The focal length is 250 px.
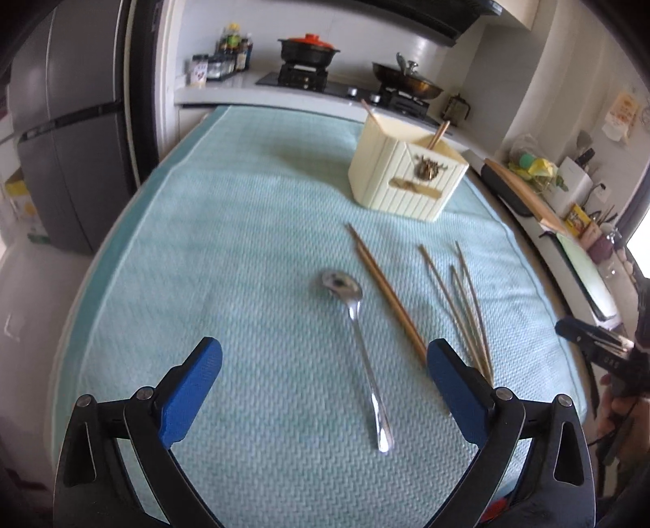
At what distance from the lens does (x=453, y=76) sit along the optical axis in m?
0.927

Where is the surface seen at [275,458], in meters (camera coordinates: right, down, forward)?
(-0.036, 0.145, 0.149)

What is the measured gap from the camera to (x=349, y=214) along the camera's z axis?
36.5cm

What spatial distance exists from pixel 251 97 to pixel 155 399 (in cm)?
77.3

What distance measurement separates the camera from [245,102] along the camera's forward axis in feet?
1.958

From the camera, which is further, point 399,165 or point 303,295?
point 399,165

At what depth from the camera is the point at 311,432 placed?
0.170 meters

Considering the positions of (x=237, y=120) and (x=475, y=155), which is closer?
(x=237, y=120)

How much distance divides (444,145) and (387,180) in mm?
165

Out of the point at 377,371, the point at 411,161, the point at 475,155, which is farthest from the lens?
the point at 475,155

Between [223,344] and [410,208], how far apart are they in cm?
33.2

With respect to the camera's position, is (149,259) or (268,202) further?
(268,202)

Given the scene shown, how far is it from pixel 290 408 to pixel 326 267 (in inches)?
6.27

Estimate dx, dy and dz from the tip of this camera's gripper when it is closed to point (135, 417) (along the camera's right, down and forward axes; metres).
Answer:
(-0.057, 0.011, -0.080)

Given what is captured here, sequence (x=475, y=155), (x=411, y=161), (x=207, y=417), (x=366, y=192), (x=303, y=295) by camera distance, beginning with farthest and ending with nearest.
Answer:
(x=475, y=155), (x=366, y=192), (x=411, y=161), (x=303, y=295), (x=207, y=417)

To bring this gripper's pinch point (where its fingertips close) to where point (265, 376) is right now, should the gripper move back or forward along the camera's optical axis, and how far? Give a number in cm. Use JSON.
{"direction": "forward", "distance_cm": 6.3}

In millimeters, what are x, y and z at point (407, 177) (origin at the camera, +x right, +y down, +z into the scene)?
(124, -134, 334)

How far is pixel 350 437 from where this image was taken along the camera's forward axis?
0.564 ft

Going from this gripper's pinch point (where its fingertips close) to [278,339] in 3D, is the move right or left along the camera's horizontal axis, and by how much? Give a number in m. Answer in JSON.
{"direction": "left", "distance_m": 0.039}

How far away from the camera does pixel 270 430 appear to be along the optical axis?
16.4 cm

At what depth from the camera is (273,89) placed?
0.608 metres

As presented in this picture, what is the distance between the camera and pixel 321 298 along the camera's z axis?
0.259 metres

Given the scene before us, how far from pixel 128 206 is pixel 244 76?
0.818 m

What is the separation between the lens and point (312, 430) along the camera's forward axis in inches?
6.74

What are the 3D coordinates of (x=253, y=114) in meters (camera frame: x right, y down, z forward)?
(-0.188, -0.417, 0.568)

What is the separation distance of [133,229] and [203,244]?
108mm

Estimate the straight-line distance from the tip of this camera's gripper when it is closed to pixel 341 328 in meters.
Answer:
0.114
